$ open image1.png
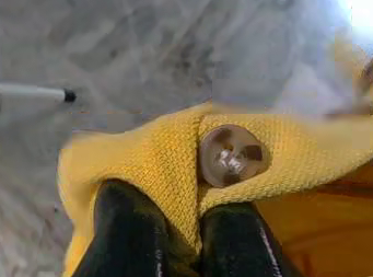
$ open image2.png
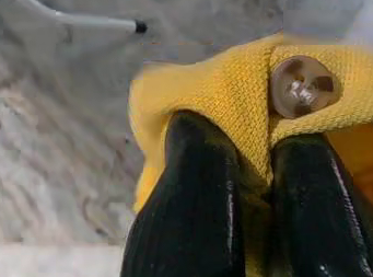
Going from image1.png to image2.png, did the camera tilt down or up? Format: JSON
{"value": "down"}
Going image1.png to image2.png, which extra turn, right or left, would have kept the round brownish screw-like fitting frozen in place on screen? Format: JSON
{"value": "right"}
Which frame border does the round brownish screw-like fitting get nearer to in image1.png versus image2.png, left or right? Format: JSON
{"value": "left"}
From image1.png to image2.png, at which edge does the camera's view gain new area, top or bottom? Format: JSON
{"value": "bottom"}
